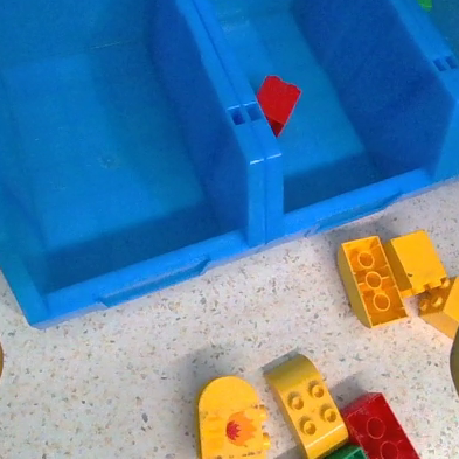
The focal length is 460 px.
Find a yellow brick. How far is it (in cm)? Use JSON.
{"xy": [296, 382], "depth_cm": 30.4}
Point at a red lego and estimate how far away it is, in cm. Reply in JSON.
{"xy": [374, 426], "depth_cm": 30.0}
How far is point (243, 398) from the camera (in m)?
0.28
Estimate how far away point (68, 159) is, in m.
0.36
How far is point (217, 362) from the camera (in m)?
0.32
